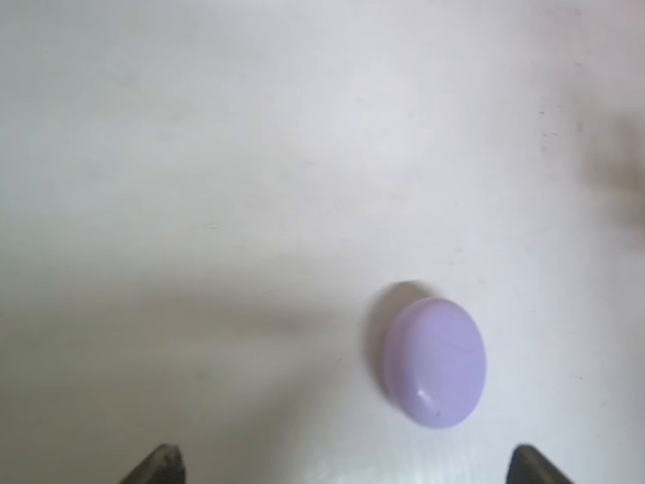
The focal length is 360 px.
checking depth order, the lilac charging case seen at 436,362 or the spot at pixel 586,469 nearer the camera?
the lilac charging case seen at 436,362
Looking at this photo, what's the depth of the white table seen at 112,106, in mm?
124 mm
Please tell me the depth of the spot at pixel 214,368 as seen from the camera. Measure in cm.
12.0 cm
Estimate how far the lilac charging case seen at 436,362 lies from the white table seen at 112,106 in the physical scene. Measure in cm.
14.7 cm
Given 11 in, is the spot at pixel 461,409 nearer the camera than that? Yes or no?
yes
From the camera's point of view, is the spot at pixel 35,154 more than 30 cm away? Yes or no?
no
